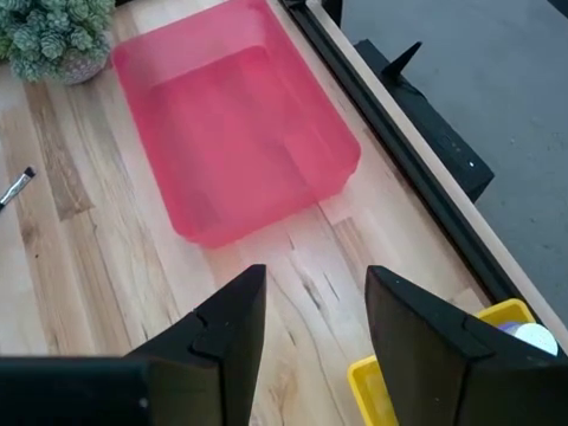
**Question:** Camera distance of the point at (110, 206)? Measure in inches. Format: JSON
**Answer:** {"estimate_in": 16.9}

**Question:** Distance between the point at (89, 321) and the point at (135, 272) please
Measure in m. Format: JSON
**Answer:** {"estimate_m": 0.064}

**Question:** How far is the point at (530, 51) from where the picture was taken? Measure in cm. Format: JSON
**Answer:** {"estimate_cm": 153.7}

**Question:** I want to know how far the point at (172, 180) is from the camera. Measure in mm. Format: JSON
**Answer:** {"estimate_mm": 433}

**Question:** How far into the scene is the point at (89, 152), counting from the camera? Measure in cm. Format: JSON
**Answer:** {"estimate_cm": 45.8}

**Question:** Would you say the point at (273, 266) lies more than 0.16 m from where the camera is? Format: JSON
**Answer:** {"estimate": true}

